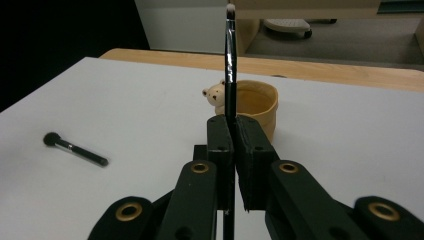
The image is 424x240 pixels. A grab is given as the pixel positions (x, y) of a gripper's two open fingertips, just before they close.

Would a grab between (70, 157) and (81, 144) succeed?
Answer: Yes

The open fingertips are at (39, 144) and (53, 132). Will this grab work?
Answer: No

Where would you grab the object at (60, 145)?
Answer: [[68, 159], [83, 143]]

